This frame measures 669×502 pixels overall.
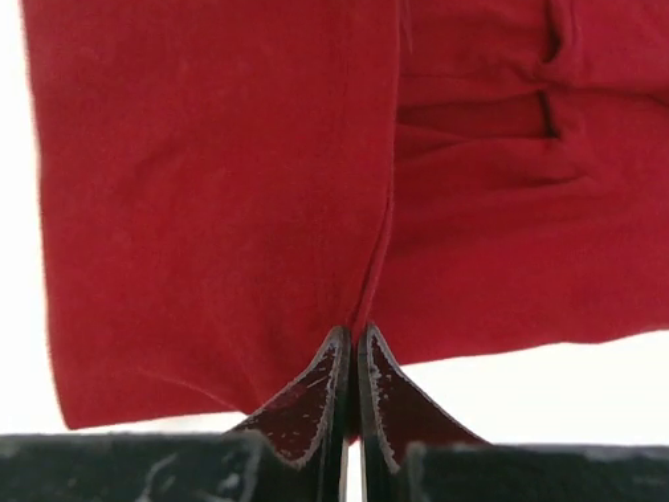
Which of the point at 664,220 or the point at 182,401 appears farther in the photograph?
the point at 664,220

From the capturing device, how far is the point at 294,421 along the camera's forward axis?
0.271ft

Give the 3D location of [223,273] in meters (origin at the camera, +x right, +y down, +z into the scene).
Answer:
(-0.045, 0.009, 0.216)

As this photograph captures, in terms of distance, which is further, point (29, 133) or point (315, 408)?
point (29, 133)

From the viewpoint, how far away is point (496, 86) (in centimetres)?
25.6

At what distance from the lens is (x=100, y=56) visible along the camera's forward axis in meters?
0.21

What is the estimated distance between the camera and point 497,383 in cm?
27.1

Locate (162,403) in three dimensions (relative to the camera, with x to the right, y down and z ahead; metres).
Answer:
(-0.073, 0.064, 0.221)

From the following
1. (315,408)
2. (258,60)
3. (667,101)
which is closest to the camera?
(315,408)

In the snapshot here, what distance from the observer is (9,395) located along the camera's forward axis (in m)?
0.22

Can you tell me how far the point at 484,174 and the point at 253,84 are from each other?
0.12 meters

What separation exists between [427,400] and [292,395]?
0.03m

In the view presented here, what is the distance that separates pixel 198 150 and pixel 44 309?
3.60 inches

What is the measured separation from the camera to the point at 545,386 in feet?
0.91

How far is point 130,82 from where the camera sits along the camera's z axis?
21.3 cm

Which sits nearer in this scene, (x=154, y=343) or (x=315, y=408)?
(x=315, y=408)

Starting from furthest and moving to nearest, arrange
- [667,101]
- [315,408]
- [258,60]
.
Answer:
1. [667,101]
2. [258,60]
3. [315,408]

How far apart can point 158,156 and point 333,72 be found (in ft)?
0.26

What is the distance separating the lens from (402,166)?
0.25 metres

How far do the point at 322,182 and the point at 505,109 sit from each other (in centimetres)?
11.2

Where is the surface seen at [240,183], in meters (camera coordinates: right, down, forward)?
(-0.038, -0.027, 0.217)

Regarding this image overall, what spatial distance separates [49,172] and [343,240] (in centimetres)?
11.9

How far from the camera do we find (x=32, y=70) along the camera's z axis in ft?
0.69
